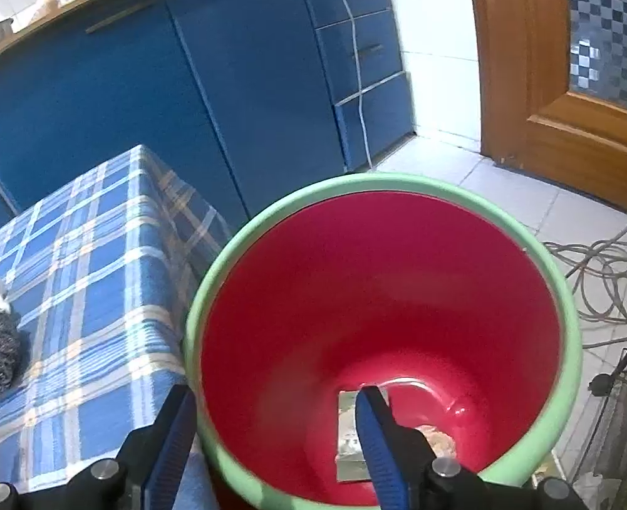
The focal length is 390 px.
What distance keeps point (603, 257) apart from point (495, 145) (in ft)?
1.655

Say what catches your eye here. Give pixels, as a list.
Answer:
- flat greenish packet [347, 433]
- small crumpled scrap [439, 438]

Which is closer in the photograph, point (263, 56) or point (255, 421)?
point (255, 421)

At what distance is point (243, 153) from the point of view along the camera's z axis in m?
0.917

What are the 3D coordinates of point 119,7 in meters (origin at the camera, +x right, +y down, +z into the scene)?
(-0.354, -0.494, 0.558)

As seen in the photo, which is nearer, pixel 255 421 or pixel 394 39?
pixel 255 421

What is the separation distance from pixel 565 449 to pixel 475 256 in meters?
0.547

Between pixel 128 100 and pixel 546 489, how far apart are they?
2.666 feet

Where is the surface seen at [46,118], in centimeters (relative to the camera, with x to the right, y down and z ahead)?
(-47.9, -27.0, 55.0)

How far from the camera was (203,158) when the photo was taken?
0.841 m

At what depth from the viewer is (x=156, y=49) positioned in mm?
653

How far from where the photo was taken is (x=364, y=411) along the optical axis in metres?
0.107

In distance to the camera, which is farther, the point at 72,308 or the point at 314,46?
the point at 314,46

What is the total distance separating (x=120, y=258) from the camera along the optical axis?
10.10 inches

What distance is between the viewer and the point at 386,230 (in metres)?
0.309

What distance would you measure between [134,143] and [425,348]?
666mm

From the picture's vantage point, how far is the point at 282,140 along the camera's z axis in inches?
38.94

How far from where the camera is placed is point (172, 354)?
188 mm
